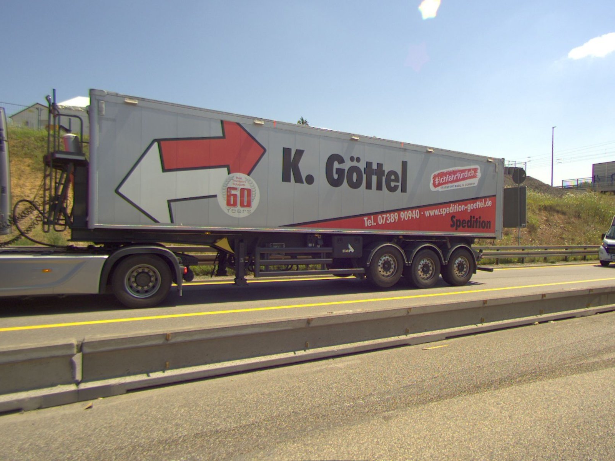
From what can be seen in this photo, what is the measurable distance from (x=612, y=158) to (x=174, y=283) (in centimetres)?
7060

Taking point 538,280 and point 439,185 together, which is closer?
point 439,185

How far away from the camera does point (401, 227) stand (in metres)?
9.63

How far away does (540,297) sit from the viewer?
250 inches

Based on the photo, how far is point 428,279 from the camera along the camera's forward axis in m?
10.1

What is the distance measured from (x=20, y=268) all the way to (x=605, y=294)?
10022mm

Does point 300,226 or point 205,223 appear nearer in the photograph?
point 205,223

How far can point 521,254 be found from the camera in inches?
717

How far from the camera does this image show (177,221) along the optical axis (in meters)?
7.35

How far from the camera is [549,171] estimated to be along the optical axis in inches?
2061

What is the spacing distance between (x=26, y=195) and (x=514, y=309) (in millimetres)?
9698

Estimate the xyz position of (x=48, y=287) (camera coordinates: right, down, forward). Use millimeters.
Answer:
(-4268, 911, 6574)

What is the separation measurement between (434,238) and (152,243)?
7.35m

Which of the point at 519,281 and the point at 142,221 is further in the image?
the point at 519,281

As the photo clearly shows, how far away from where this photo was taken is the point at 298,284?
9.75m

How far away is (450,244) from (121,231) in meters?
8.41

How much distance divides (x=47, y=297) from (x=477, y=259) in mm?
10545

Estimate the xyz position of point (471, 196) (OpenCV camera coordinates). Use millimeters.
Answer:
(4741, -932, 10637)

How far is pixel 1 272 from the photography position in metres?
4.35

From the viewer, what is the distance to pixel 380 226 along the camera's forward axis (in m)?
9.41

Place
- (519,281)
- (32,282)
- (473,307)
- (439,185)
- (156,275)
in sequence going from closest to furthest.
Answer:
(473,307) < (32,282) < (156,275) < (439,185) < (519,281)

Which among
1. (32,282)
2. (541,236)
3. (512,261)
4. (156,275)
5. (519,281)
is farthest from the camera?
(541,236)

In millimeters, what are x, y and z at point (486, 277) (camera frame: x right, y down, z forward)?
(5763, 1470, 11830)
